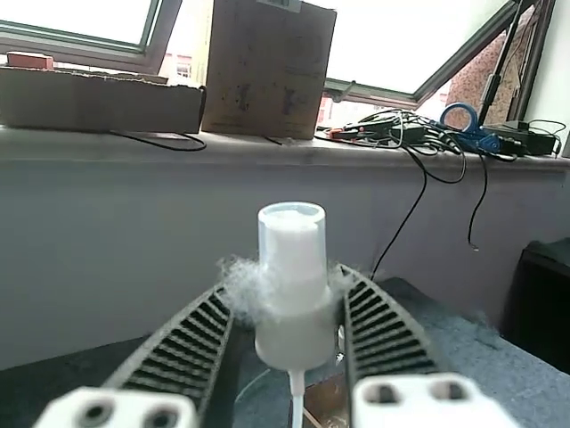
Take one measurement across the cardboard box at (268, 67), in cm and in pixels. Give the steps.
Real size ≈ 19.2 cm
Endpoints: (193, 61), (325, 72)
Size in the image = sqrt((325 - 193)^2 + (72 - 61)^2) = 132 px
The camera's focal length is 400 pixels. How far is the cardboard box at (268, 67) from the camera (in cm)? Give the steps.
Depth = focal length * real size / size in the image = 400 * 19.2 / 132 = 58.2 cm
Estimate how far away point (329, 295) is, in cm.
11.9
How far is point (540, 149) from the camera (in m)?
1.078
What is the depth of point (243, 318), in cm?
11.3
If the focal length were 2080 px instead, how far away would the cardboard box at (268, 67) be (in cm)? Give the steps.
Depth = focal length * real size / size in the image = 2080 * 19.2 / 132 = 302.5 cm
